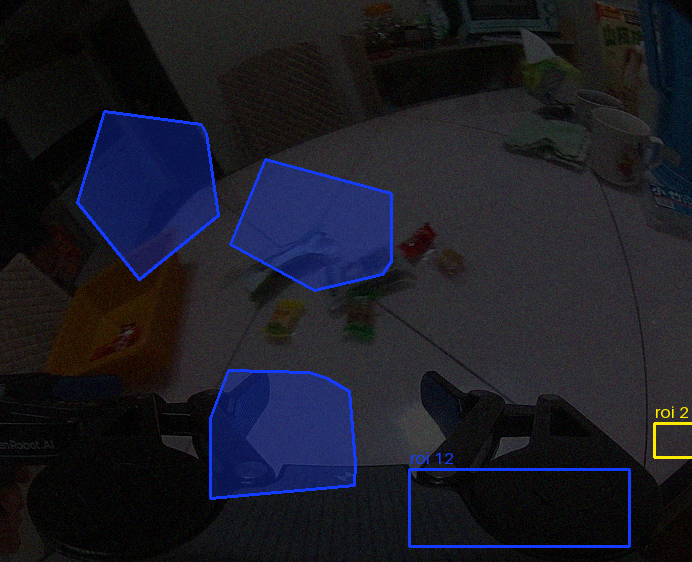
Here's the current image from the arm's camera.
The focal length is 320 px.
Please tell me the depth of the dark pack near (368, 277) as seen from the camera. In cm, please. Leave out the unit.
29.3

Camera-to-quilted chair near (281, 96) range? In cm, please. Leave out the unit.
102.1

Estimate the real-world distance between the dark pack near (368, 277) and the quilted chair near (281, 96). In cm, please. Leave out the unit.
107.0

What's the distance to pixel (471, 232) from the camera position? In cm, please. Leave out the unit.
32.1

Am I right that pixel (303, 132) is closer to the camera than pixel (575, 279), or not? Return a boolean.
False

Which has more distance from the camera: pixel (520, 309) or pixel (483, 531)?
pixel (520, 309)

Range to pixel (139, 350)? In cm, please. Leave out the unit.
27.5

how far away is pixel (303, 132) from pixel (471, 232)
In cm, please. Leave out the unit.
103.6

